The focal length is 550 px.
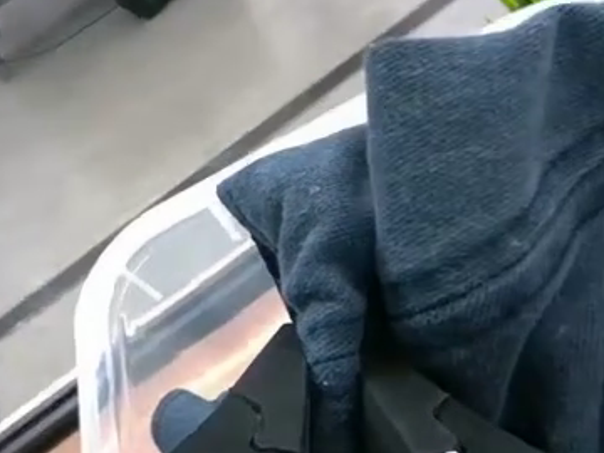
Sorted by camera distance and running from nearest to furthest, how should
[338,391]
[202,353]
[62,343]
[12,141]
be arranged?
[338,391] → [202,353] → [62,343] → [12,141]

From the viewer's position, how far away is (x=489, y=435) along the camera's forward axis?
0.065 meters

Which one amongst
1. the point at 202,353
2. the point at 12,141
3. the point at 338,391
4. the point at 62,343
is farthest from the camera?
the point at 12,141

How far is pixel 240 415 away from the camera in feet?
0.221

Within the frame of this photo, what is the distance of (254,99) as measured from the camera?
182.0 cm

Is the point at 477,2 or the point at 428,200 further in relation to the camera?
the point at 477,2

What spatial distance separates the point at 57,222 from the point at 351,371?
6.390 ft

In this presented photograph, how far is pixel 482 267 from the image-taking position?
0.298ft

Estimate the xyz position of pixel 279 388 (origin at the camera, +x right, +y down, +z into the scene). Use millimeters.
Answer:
(-3, 23, 76)

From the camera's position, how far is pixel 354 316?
0.091m

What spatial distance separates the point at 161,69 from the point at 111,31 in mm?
521

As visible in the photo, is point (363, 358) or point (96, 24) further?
point (96, 24)

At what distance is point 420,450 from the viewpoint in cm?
6.1

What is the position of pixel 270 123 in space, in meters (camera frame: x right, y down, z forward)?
(-0.100, -0.321, 1.725)

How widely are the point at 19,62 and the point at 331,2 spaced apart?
63.72 inches

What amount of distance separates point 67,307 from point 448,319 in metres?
1.680

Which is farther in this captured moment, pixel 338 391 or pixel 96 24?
pixel 96 24

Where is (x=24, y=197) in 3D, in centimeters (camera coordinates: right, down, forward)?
(-104.1, -10.9, 199.4)

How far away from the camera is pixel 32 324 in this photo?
1.607m

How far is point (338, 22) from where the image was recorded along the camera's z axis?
1.888 metres

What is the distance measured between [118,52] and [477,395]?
250.2 centimetres

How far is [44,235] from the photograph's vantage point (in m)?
1.824

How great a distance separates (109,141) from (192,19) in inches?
25.61
